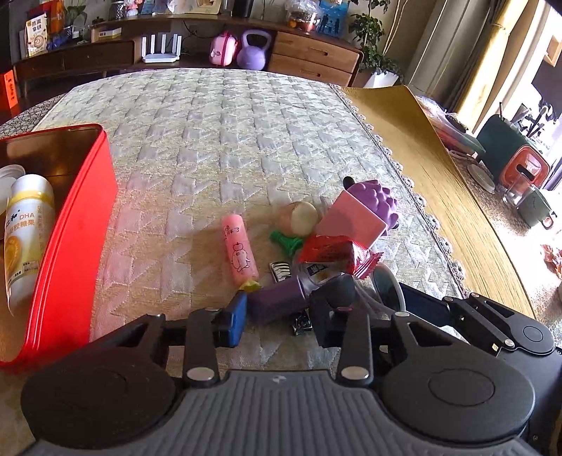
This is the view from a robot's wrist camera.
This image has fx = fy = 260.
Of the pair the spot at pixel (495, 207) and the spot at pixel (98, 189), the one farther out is the spot at pixel (495, 207).
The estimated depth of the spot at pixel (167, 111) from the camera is 30 cm.
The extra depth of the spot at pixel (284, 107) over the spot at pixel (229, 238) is 19 cm.
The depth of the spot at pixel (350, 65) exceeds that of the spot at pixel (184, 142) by 102 cm.
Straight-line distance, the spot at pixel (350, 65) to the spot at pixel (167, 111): 142 cm.
